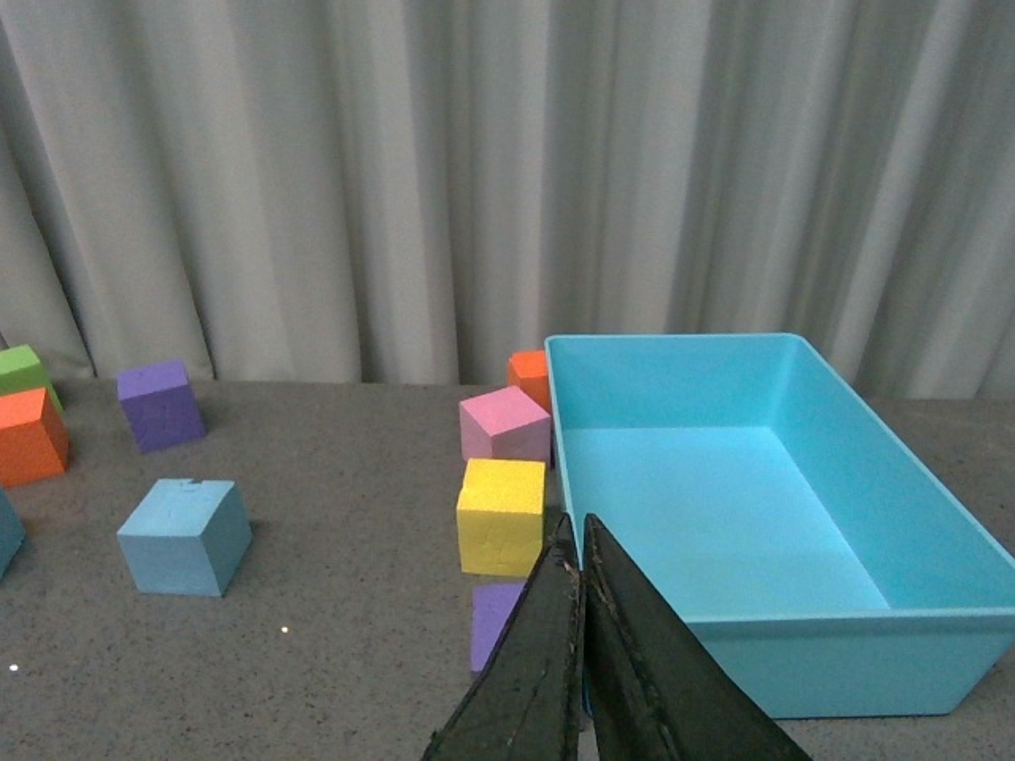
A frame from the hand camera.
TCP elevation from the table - 28.4 cm
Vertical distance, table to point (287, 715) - 0.0 cm
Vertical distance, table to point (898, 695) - 2.6 cm
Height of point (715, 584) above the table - 0.0 cm
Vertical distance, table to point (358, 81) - 30.9 cm
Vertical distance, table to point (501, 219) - 17.5 cm
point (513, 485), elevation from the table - 6.4 cm
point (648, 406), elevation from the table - 2.6 cm
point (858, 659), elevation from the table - 6.2 cm
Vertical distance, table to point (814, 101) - 29.4 cm
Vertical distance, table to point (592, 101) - 28.8 cm
